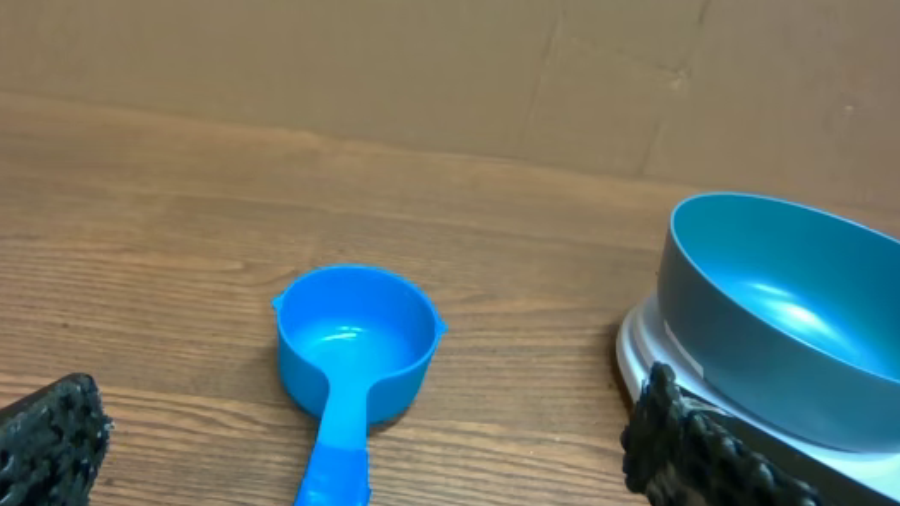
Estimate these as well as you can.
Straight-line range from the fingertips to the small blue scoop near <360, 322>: 25cm.
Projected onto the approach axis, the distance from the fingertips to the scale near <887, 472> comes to 12cm.
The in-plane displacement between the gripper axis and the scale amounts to 26cm right and 17cm down.
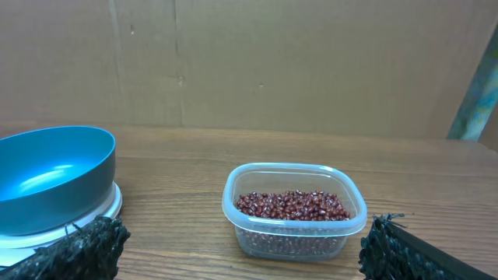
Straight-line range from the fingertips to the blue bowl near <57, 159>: 39cm.
